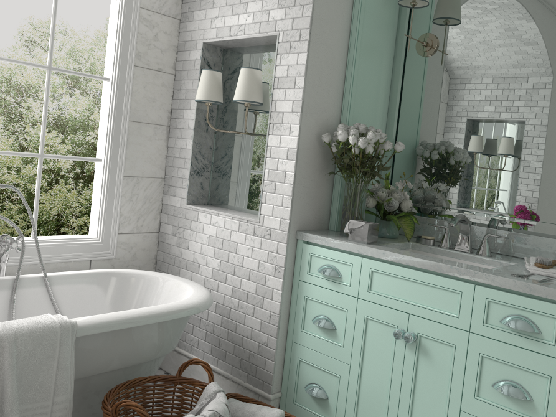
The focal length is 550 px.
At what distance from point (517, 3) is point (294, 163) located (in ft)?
5.02

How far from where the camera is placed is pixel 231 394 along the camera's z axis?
3030mm

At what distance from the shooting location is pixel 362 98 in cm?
333

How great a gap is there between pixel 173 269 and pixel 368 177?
1.53 meters

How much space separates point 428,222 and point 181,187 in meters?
1.64

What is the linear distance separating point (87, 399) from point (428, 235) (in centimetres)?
207

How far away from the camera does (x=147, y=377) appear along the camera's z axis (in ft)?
8.49

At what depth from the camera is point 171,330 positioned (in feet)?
9.30

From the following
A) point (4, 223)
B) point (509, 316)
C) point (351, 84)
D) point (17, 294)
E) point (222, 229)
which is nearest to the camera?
point (509, 316)

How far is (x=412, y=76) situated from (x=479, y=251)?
1.20 m

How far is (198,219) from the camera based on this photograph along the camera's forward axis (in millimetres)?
3630

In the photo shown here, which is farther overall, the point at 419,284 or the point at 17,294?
the point at 17,294

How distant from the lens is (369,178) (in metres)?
3.09

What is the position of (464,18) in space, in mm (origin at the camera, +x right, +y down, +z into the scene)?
(1107, -1126, 3206)

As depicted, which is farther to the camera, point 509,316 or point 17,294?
point 17,294

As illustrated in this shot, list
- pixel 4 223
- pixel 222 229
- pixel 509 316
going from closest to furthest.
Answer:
pixel 509 316, pixel 222 229, pixel 4 223

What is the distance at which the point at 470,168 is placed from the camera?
3188 mm

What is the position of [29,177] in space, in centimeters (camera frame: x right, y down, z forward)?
(-371, -46, 826)

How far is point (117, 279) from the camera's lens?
11.0 ft

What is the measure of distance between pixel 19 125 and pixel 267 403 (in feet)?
21.4

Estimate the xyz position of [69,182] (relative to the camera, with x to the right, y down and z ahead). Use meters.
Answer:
(-3.29, -0.42, 8.73)

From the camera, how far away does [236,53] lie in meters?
3.66
